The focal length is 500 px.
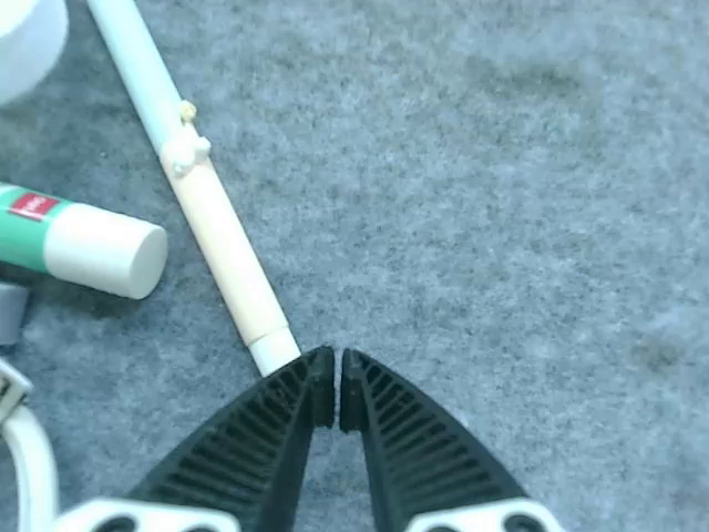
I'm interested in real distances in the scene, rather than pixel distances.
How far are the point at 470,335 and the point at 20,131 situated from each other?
0.138 meters

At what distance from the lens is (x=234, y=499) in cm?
7.9

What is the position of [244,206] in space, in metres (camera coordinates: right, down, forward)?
(-0.035, -0.017, 0.140)

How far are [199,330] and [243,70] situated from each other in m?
0.076

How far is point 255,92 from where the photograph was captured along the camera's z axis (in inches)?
5.71

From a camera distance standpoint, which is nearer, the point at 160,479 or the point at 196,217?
the point at 160,479

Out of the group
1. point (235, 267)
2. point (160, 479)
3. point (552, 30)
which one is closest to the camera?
point (160, 479)

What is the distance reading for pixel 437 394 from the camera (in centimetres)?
13.5

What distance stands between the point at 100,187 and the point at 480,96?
4.39 inches

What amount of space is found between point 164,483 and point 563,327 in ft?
0.347

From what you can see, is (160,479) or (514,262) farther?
(514,262)

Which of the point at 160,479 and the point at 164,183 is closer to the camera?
the point at 160,479

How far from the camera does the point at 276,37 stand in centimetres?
14.8

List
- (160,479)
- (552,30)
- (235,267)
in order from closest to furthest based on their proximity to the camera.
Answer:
(160,479), (235,267), (552,30)

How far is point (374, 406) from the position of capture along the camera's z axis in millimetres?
104

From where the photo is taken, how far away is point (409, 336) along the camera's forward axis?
0.137 m

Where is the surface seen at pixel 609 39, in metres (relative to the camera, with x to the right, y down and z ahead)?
(0.073, -0.069, 0.152)

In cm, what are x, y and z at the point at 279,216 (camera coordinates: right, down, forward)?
(-2.5, -1.4, 14.0)

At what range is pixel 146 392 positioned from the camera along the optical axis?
132 mm

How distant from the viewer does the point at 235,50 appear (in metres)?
0.147

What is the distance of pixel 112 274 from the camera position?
120 mm
